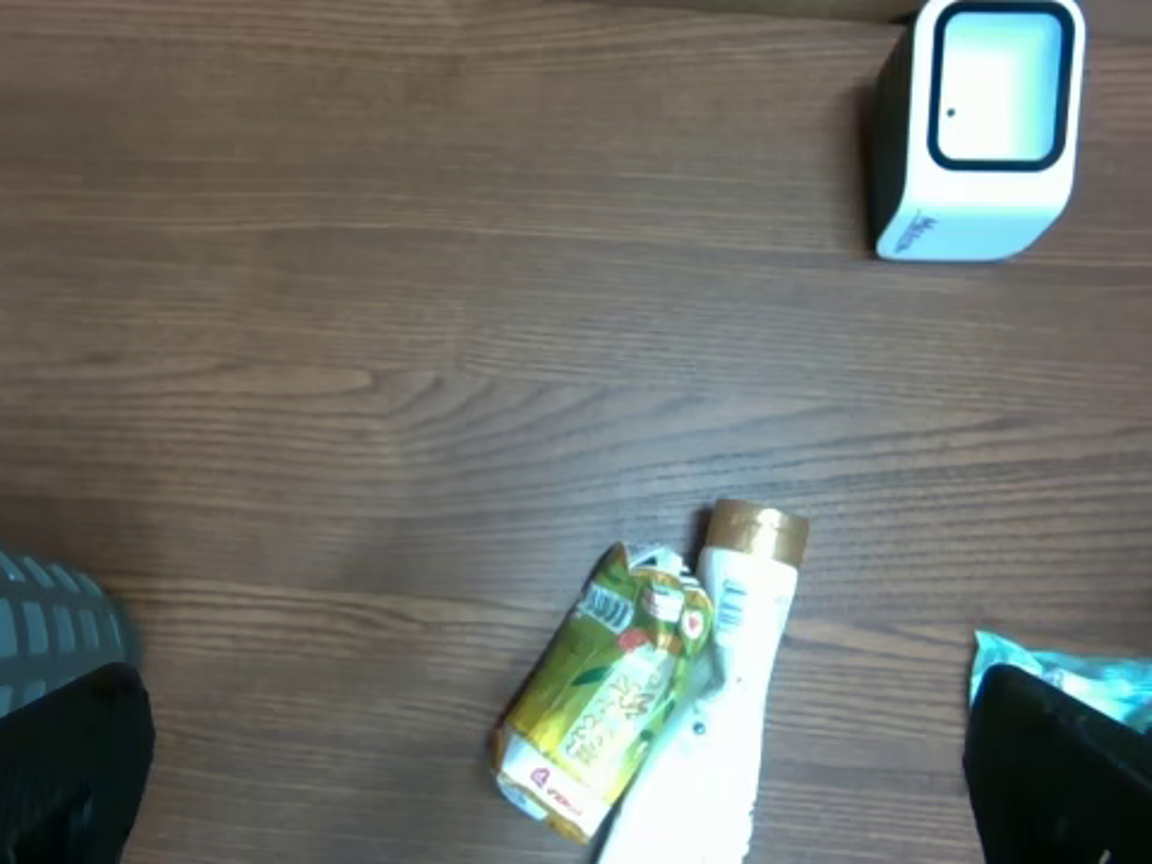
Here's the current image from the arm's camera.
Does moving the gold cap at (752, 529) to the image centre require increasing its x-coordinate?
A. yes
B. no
B
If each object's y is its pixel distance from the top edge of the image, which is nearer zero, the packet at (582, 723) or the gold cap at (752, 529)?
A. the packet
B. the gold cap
B
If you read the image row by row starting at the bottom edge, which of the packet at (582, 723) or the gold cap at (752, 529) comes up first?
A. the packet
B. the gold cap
A
